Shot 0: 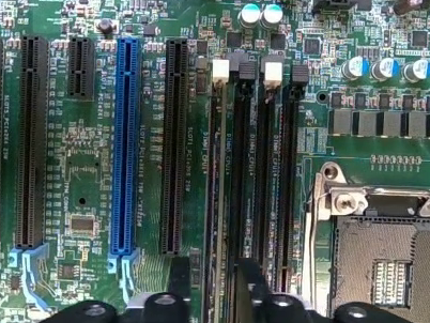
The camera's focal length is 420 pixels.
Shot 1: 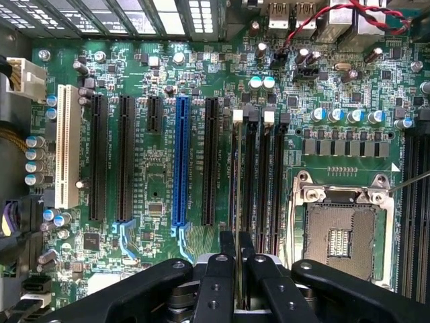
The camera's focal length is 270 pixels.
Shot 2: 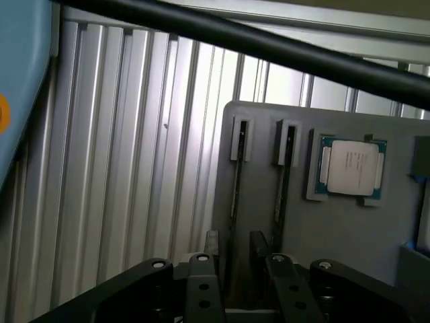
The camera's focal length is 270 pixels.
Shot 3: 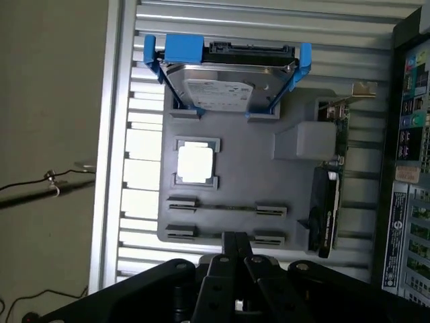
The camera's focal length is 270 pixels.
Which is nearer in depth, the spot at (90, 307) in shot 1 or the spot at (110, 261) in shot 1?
the spot at (90, 307) in shot 1

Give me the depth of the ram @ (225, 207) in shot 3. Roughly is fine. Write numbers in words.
three hundred thirty-six millimetres

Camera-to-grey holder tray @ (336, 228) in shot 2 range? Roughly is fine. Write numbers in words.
two hundred twenty-four millimetres

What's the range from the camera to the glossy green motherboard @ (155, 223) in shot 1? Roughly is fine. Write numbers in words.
one hundred ninety-six millimetres

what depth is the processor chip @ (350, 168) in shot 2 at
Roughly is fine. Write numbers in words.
two hundred eight millimetres

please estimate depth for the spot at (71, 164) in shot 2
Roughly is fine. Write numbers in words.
two hundred thirty-five millimetres

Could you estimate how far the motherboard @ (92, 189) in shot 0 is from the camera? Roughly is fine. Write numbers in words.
one hundred eighty-two millimetres

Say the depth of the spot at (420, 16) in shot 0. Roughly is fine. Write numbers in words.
one hundred eighty-six millimetres

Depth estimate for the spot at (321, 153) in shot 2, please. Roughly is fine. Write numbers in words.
two hundred twelve millimetres

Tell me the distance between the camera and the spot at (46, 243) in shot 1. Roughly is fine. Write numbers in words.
one hundred ninety-eight millimetres

